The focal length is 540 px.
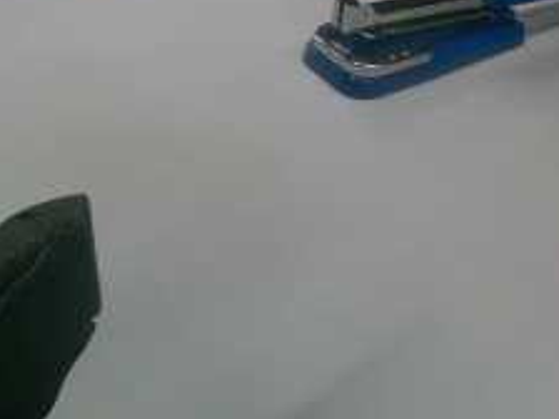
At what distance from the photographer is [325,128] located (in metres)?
0.253

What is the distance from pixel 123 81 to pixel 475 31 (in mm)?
197

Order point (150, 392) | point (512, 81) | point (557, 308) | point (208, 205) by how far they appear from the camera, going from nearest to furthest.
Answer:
point (150, 392)
point (557, 308)
point (208, 205)
point (512, 81)

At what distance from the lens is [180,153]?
0.237 meters

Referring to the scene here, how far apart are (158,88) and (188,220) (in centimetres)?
9.6

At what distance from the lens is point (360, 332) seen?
0.576 feet

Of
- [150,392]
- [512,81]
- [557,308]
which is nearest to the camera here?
[150,392]

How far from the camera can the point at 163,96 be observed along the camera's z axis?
0.268 m

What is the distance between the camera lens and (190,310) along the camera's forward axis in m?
0.180

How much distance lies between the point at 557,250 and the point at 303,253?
0.314 feet

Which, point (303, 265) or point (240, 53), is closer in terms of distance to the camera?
point (303, 265)

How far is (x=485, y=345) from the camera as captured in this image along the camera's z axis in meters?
0.174

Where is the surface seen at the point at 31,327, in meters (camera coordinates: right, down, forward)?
(-0.034, 0.016, 0.075)

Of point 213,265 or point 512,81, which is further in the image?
point 512,81

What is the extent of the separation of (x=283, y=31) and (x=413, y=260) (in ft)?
0.602

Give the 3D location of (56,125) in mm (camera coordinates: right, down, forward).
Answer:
(-103, -39, 248)

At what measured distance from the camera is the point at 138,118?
0.254m

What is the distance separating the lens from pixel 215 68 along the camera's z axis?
0.946ft

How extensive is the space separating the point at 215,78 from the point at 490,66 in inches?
6.05

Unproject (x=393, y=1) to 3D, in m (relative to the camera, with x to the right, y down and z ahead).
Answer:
(0.060, -0.110, 0.281)

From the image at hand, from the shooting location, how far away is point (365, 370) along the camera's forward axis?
0.546 ft

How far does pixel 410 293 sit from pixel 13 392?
0.140 m

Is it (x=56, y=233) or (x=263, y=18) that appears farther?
(x=263, y=18)
